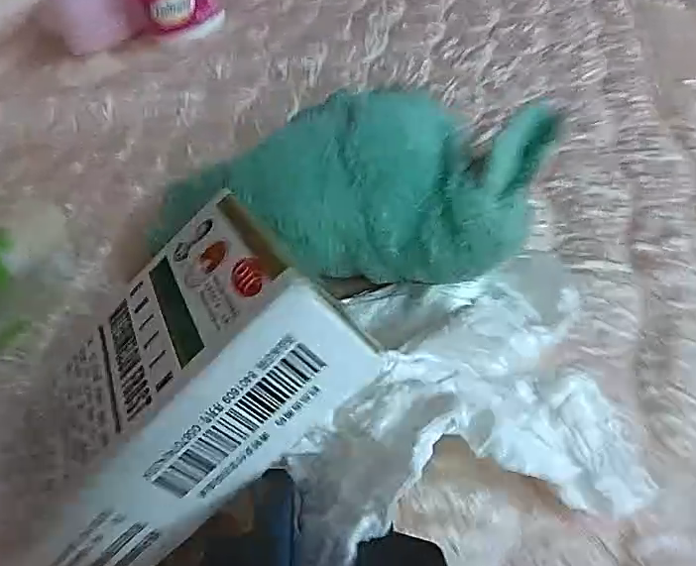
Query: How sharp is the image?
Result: It is somewhat blurry, with soft detail and visible motion blur.
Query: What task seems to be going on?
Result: Handling items on a fluffy blanket
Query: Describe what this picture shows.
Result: A white printed box with a barcode, a fuzzy green rabbit-shaped object and crumpled white tissue lie on a pale pink fluffy blanket.
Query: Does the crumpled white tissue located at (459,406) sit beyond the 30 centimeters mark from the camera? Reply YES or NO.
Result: NO
